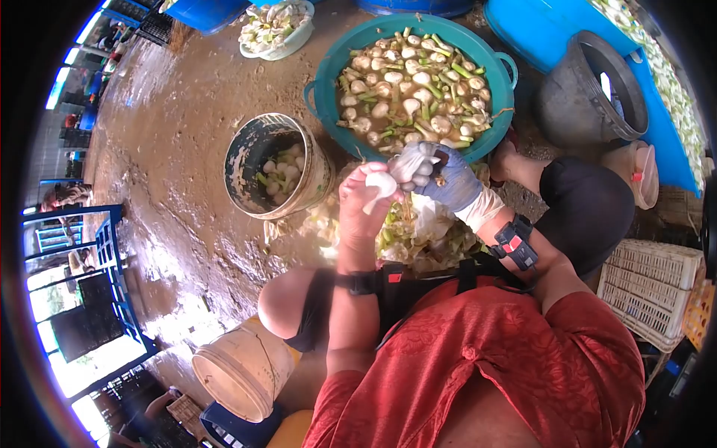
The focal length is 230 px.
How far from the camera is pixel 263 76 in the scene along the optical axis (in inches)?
27.44

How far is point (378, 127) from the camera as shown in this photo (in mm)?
558

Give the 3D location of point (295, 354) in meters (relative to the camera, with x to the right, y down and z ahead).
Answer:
(-0.275, 0.445, 0.680)

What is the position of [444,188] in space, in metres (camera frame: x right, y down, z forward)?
(0.099, -0.054, 0.310)

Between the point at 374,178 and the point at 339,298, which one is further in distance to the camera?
the point at 339,298

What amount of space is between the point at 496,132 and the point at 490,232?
324 mm

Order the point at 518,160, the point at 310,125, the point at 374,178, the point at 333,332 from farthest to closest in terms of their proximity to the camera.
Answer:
the point at 310,125
the point at 518,160
the point at 333,332
the point at 374,178

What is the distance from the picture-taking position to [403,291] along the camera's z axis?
3.087ft

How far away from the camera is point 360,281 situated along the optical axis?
12.99 inches

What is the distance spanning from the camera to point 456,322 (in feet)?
0.772

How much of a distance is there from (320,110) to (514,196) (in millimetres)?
616

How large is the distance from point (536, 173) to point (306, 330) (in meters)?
0.557

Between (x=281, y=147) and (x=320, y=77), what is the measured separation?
25.6 cm

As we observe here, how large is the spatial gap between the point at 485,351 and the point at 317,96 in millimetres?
631

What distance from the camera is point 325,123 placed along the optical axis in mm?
516

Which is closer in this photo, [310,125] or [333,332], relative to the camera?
[333,332]

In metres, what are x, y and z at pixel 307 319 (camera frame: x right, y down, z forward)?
(-0.108, 0.149, 0.338)

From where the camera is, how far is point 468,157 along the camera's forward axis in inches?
18.76

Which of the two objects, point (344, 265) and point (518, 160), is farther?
point (518, 160)

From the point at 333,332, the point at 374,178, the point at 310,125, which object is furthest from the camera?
the point at 310,125

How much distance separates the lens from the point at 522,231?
0.937 feet

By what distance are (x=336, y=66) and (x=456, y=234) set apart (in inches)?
22.52

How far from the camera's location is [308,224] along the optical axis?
70.7 cm
